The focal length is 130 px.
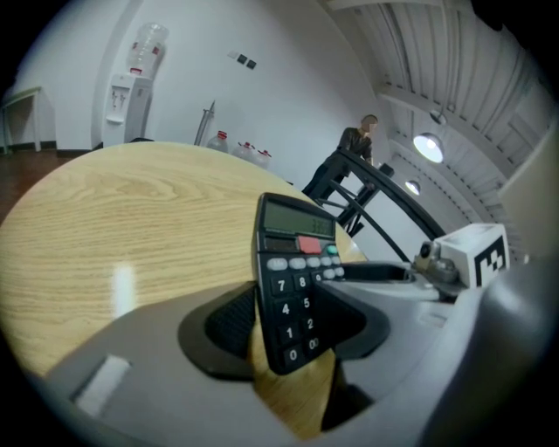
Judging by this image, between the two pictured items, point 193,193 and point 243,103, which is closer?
point 193,193

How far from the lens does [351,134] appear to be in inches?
42.92

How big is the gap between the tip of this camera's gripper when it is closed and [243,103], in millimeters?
1701

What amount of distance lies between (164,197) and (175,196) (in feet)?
0.043

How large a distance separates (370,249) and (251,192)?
4634 millimetres

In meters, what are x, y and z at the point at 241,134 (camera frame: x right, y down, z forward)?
(-0.450, -1.015, 1.393)

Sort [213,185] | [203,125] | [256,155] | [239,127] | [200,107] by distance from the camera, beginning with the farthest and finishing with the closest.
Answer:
[256,155]
[239,127]
[203,125]
[200,107]
[213,185]

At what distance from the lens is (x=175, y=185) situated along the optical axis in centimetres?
13.8

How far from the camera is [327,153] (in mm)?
2223

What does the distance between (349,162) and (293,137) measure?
1.358m

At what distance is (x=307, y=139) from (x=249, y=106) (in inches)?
40.29

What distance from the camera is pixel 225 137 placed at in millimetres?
1215

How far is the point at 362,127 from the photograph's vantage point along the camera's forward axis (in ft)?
3.429

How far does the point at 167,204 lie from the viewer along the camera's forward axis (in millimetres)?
114

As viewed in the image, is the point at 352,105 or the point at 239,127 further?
the point at 352,105

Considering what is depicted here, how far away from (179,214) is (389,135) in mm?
4386

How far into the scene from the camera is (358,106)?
1.637 m

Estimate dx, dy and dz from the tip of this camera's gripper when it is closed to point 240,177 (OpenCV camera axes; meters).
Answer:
(-0.086, -0.139, 0.147)

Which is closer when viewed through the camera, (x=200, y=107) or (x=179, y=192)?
(x=179, y=192)

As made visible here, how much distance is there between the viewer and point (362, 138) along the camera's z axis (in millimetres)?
1094

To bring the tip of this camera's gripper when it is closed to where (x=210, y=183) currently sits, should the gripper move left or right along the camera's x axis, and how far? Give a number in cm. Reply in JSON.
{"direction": "left", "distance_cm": 11.2}

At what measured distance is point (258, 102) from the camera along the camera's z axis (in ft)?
3.870

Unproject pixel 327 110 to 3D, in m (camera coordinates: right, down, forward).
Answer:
(0.710, -1.612, 1.555)

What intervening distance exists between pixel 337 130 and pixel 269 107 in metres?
1.306

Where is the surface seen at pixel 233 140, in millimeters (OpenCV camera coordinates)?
(-546, -945, 1406)

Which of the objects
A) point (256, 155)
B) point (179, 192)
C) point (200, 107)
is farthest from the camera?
point (256, 155)
